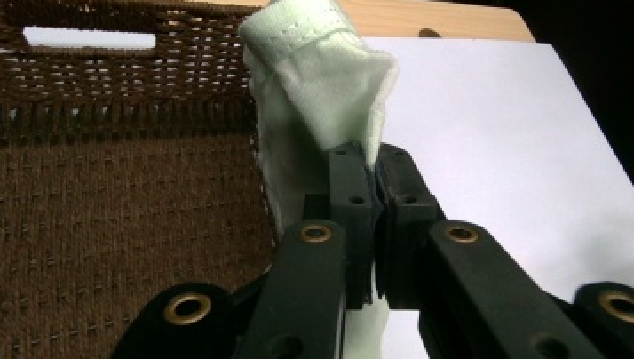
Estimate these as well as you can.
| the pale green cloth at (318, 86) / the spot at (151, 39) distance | 12.9 inches. |
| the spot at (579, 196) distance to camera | 20.2 inches. |
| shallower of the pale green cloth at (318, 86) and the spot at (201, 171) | The pale green cloth at (318, 86). |
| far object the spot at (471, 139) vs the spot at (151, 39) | The spot at (471, 139). |
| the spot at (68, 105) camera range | 13.2 inches. |
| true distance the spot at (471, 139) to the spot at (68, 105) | 17.0 inches. |
